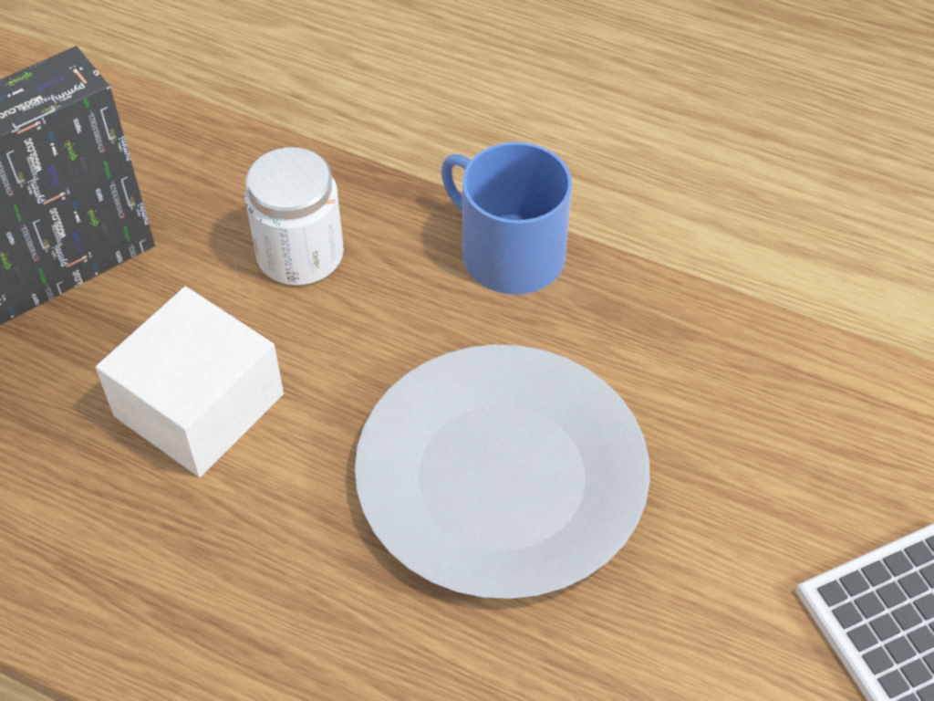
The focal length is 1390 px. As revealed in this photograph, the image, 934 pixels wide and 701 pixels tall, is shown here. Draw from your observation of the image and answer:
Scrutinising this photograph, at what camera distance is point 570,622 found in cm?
100.9

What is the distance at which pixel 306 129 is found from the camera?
244.6 centimetres

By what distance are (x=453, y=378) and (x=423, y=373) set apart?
2.5 cm

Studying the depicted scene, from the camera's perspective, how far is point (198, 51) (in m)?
2.563

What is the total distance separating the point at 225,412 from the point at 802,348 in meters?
0.474

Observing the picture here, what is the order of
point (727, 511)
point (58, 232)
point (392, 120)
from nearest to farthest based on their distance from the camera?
point (727, 511)
point (58, 232)
point (392, 120)

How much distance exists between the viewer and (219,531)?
1.053 metres

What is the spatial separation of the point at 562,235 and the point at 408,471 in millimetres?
241

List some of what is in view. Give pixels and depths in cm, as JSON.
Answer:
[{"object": "jar", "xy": [294, 215], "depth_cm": 111.8}, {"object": "box", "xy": [191, 380], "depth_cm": 104.9}]

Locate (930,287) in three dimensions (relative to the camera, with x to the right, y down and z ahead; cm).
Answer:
(74.8, -10.1, 223.7)

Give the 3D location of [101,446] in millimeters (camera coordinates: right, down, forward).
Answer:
(-289, 76, 1097)

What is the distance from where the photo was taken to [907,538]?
1.034m

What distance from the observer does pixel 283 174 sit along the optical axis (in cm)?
113.3

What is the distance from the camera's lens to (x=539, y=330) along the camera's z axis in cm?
116.4

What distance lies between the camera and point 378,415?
3.576 ft

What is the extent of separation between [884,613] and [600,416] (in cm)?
25.7

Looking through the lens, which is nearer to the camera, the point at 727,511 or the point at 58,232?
the point at 727,511

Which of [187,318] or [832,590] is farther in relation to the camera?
[187,318]
